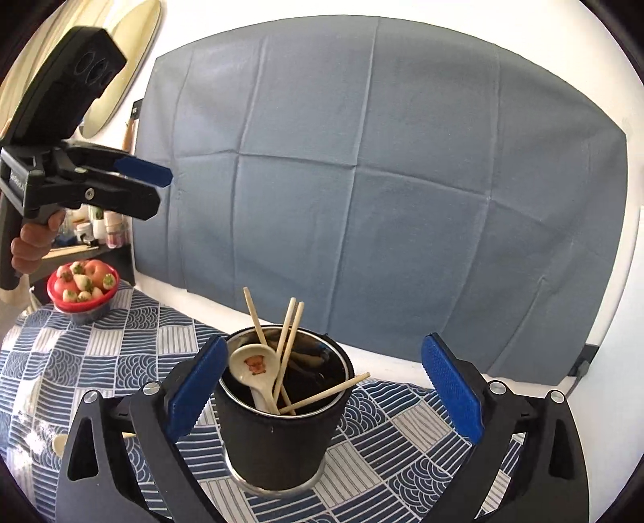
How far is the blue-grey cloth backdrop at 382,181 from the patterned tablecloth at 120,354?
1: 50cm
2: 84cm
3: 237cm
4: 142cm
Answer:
1
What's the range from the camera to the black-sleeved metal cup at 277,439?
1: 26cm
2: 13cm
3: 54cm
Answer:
2
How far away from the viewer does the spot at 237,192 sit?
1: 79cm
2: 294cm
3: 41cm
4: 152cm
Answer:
3
